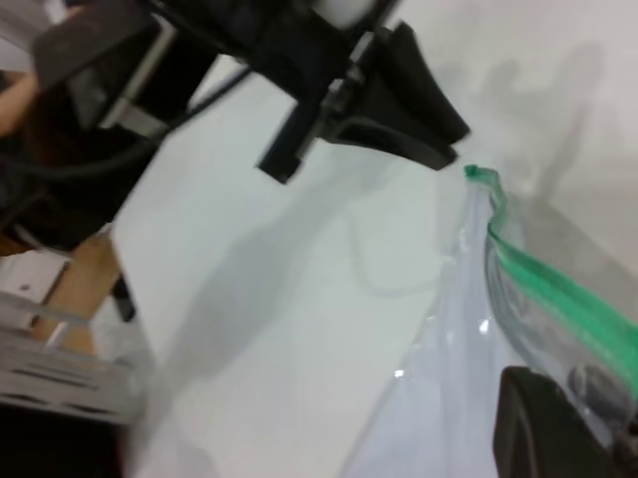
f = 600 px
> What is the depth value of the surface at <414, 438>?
378 mm
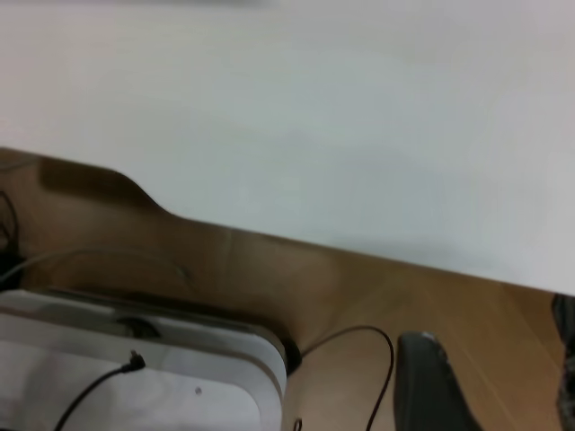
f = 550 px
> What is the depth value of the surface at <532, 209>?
400 mm
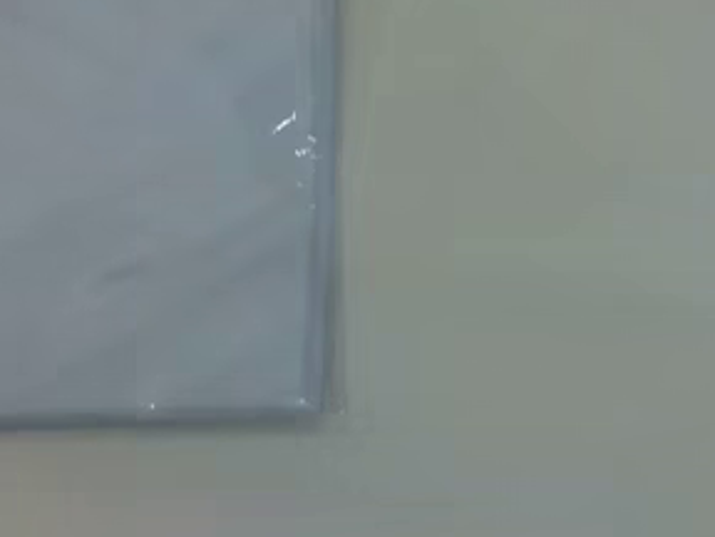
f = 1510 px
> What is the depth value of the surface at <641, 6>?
606 mm
